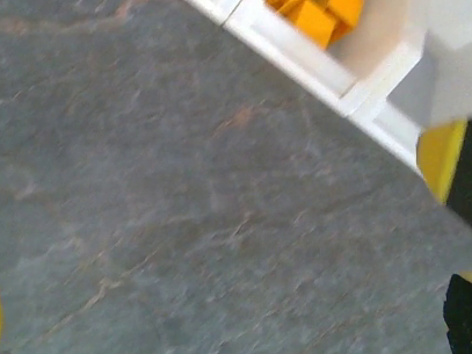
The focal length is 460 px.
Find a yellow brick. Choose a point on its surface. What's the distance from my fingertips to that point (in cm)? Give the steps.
Where the fingertips would meet: pixel (219, 297), depth ≈ 9.4 cm
Yellow brick: pixel (307, 16), depth ≈ 35.7 cm
Ahead = object depth - fingertip depth = 35.7 - 9.4 = 26.3 cm
Right of the fingertips ≈ 7.3 cm
Down from the fingertips ≈ -12.2 cm
Total distance = √(ahead² + right² + down²) = √(26.3² + 7.3² + (-12.2)²) = 29.9 cm
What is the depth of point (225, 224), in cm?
30.1
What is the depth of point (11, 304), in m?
0.23
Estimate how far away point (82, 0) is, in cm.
30.5
